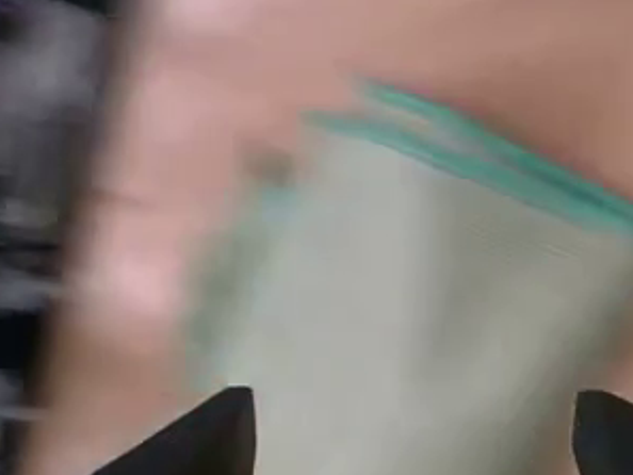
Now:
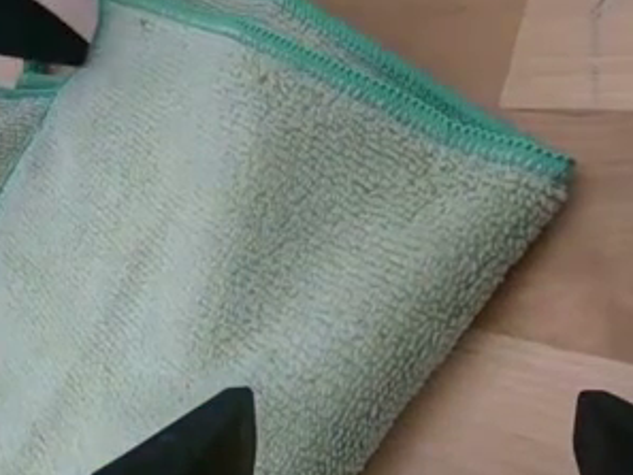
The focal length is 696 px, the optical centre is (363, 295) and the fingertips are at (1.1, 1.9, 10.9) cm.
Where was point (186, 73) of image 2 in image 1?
[383, 182]
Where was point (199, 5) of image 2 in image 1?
[390, 130]
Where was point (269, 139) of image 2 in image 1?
[446, 227]
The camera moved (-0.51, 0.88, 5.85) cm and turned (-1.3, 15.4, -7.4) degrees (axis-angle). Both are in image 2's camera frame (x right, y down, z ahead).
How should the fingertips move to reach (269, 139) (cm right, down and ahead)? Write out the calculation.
In image 1: (446, 227)
Lens distortion: small
With the camera's turn undone = (446, 227) rotated by (1.3, -15.4, 7.4) degrees = (267, 210)
Disparity in y = 210 − 139 = 71 px
Pixels from centre = 210 − 295 = -85 px
Depth = (focal length × move down − pixels from centre × move ahead) ÷ disparity = (696 × 0.88 − (-85) × 5.85) ÷ 71 = (612.48 − (-497.25)) ÷ 71 = 1109.73 ÷ 71 = 15.6 cm
Right of the camera = (x − centre x) × depth ÷ focal length = (269 − 363) × 15.6 ÷ 696 = -2.1 cm
Down from the camera = (y − centre y) × depth ÷ focal length = (139 − 295) × 15.6 ÷ 696 = -3.5 cm
Offset = (right, down, depth) − fingertips = (-2.1, -3.5, 15.6) − (1.1, 1.9, 10.9) = (-3.2, -5.4, 4.7) cm
If I closed now, would that point be between the fingertips? no
